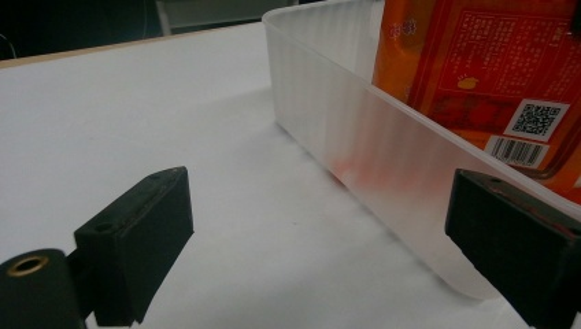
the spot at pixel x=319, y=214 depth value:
8.2 inches
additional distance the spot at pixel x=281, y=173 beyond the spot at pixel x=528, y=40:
2.4 inches
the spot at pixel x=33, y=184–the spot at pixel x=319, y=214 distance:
8.3 inches
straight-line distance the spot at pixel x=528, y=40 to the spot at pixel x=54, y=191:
12.8 inches
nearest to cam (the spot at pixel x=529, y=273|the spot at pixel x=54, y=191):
the spot at pixel x=529, y=273
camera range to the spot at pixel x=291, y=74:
8.6 inches
